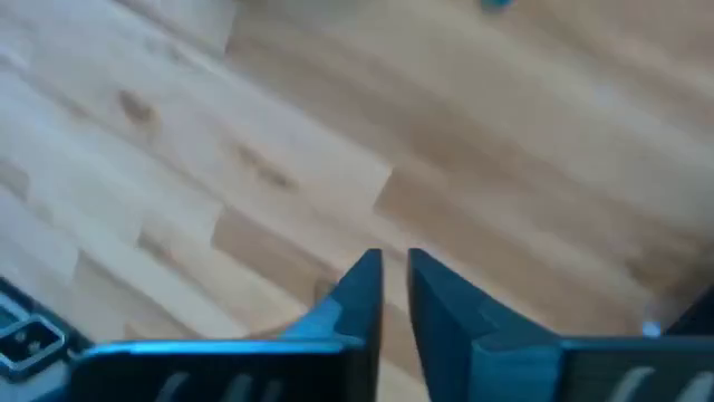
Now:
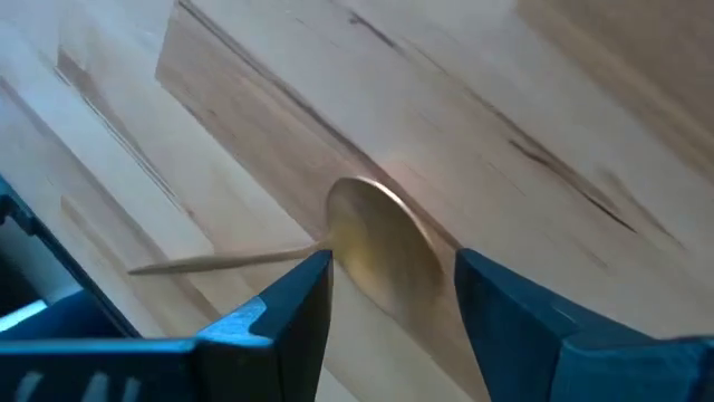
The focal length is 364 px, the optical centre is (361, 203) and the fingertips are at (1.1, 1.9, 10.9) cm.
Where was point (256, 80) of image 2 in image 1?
[271, 240]
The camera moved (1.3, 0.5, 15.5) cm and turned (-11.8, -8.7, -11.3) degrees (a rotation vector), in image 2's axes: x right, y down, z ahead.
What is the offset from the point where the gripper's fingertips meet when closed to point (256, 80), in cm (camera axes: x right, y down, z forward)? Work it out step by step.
Match in image 1: (271, 240)
Lens distortion: small
Corrected for the turn = (271, 240) rotated by (11.8, 8.7, 11.3) degrees = (329, 152)
Disparity in x = 329 - 256 = 73 px
Pixels from centre = 329 - 361 = -32 px
Depth = (focal length * move right - pixels from centre * move ahead) / disparity = (364 * 1.3 - (-32) * 15.5) / 73 = (473.2 - (-496)) / 73 = 969.2 / 73 = 13.3 cm
Right of the camera = (x - centre x) * depth / focal length = (256 - 361) * 13.3 / 364 = -3.8 cm
Down from the camera = (y - centre y) * depth / focal length = (80 - 203) * 13.3 / 364 = -4.5 cm
From the fingertips = (right, down, depth) - fingertips = (-3.8, -4.5, 13.3) - (1.1, 1.9, 10.9) = (-4.9, -6.4, 2.4) cm
Would closing now pinch that exact spot? no
